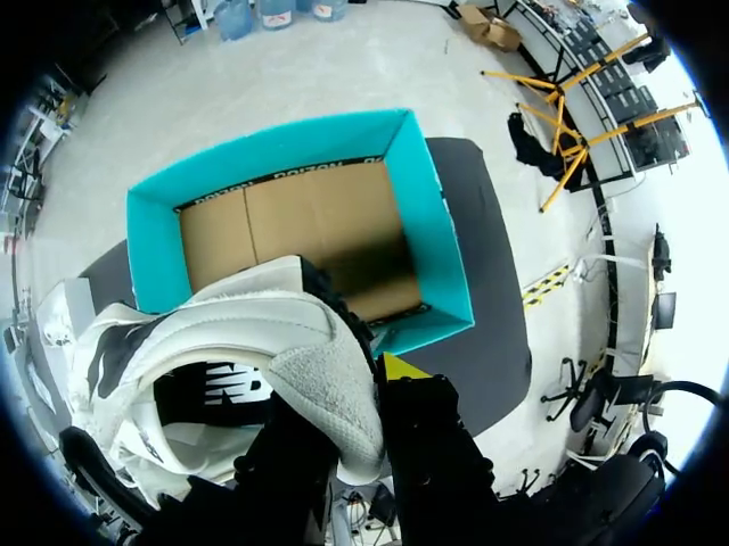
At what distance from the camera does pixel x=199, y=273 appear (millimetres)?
Approximately 344 millimetres.
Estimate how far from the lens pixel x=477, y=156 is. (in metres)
Approximately 0.449 metres.
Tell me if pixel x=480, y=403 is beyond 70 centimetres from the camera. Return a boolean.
False
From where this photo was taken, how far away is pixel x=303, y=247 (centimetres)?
Approximately 37.9 centimetres.
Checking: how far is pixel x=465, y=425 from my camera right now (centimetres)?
Approximately 44.5 centimetres.
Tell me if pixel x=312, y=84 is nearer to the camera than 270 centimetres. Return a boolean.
True
